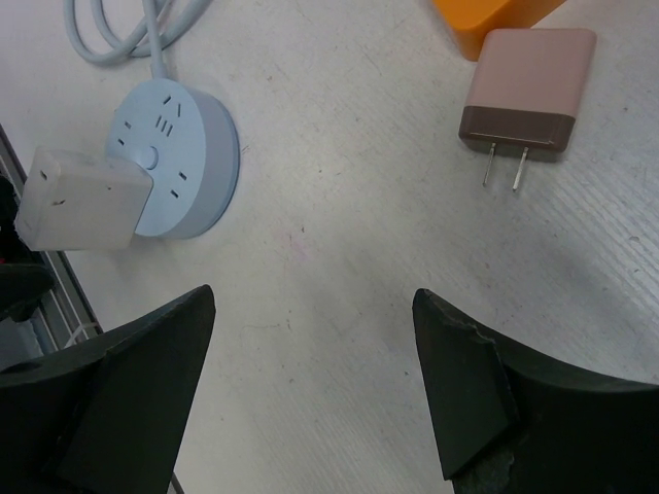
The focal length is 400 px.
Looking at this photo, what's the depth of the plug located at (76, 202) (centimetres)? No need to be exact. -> I'd estimate 22 centimeters.
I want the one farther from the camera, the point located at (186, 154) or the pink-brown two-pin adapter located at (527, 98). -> The point located at (186, 154) is the farther one.
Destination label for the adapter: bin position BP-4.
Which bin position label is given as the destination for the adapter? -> The destination label given for the adapter is BP-4.
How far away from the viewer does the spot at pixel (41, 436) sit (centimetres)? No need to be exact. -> Estimated at 6 centimeters.
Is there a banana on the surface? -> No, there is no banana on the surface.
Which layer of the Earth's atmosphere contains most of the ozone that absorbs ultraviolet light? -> The stratosphere contains most of the ozone that absorbs ultraviolet light.
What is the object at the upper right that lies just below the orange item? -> It is a pinkish-brown power adapter with two metal prongs.
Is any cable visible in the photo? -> Yes, at the upper left.
